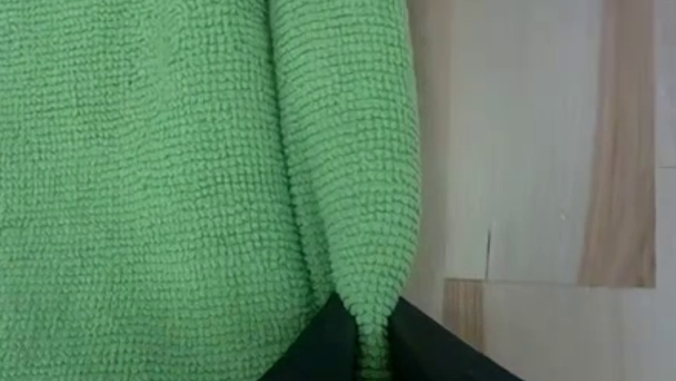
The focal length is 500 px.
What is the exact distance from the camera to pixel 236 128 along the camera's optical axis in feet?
0.361

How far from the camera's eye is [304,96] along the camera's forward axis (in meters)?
0.108

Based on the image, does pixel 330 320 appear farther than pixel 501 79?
No

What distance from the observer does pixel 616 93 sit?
0.391ft

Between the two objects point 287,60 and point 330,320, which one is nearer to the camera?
point 330,320

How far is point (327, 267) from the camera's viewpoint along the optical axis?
0.106 meters

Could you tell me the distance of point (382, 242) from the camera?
3.80 inches

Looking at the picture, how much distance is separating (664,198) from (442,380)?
0.262 feet

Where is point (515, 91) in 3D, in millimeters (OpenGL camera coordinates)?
(42, 23, -121)

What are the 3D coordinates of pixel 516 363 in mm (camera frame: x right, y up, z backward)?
(40, -39, -111)

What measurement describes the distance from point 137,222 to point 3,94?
0.051m

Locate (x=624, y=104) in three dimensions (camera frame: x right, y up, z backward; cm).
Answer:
(6.6, 2.0, -11.9)

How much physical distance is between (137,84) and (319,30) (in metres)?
0.046

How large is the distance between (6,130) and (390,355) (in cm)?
10.8

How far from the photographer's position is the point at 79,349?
0.106 meters

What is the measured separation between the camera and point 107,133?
0.119 metres

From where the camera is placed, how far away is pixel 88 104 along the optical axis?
12.1cm

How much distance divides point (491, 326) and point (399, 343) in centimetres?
4.1

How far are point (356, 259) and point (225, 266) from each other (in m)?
0.029

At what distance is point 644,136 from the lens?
0.384 ft
